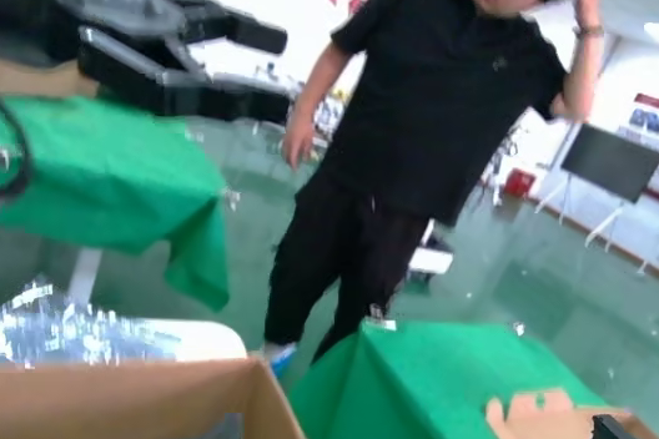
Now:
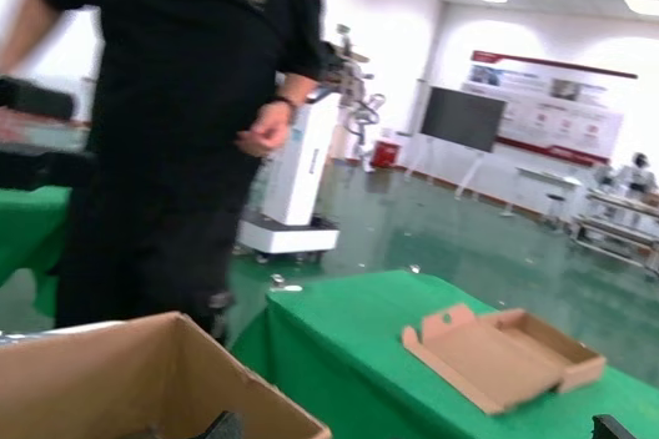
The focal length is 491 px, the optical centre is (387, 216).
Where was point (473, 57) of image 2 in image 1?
[636, 100]
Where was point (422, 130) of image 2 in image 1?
[563, 165]
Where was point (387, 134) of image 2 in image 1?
[525, 163]
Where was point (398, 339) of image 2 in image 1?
[482, 410]
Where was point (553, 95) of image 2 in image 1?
out of view
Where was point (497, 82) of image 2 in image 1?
[658, 130]
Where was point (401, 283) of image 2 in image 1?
[501, 344]
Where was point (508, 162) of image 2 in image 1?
[653, 218]
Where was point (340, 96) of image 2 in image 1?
hidden
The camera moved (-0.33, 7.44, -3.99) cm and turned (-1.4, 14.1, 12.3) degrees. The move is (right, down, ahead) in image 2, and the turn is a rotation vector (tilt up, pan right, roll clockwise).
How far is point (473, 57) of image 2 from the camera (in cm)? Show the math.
Same point in image 1: (636, 100)
Lens distortion: small
Without the rotation = (636, 100) rotated by (1.4, -14.1, -12.3) degrees = (472, 63)
Disparity in y = 63 − 57 = 6 px, too small to triangulate
Depth ≈ 829.8 cm
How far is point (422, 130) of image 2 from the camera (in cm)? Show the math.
Same point in image 1: (563, 165)
Lens distortion: small
Without the rotation = (563, 165) rotated by (1.4, -14.1, -12.3) degrees = (421, 134)
Disparity in y = 134 − 130 = 4 px, too small to triangulate
Depth ≈ 806.8 cm
